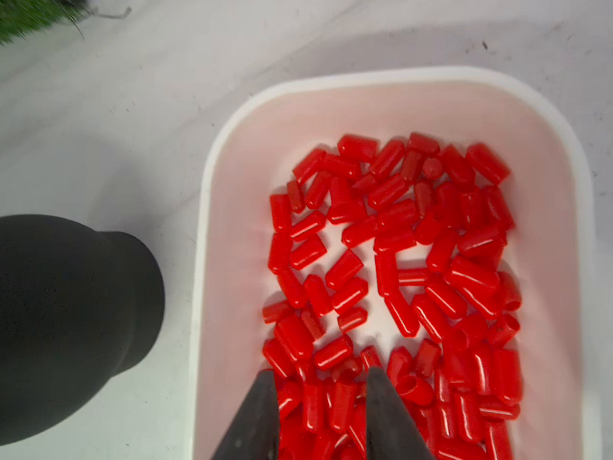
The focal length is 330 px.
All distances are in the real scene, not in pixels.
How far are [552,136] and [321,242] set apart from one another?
0.127 metres

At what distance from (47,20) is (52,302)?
250 millimetres

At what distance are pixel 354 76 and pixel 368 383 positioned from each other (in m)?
0.114

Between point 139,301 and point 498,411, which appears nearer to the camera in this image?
point 498,411

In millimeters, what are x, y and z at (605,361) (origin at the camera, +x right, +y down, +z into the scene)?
(148, 60, 166)

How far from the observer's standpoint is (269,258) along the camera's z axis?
0.213m

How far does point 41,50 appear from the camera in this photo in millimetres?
301

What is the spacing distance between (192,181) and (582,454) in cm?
24.5

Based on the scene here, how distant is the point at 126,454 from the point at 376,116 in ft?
0.929

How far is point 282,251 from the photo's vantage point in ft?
0.697

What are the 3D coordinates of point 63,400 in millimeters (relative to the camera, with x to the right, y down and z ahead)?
(-125, 81, 184)

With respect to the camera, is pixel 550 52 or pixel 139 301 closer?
pixel 550 52

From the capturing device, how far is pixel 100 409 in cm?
27.2

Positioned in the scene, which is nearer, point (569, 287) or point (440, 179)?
point (569, 287)

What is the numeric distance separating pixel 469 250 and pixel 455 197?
0.027m

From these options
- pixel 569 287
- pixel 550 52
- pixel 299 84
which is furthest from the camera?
pixel 550 52

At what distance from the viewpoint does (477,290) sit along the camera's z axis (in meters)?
0.171

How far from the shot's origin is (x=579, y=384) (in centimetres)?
11.8

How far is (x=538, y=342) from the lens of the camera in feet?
0.489

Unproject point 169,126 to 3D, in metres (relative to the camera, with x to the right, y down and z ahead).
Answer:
(-0.105, -0.076, 0.255)

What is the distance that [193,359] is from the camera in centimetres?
16.7

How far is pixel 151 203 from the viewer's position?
0.851 feet

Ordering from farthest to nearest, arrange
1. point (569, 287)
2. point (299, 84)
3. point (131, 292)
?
point (131, 292), point (299, 84), point (569, 287)
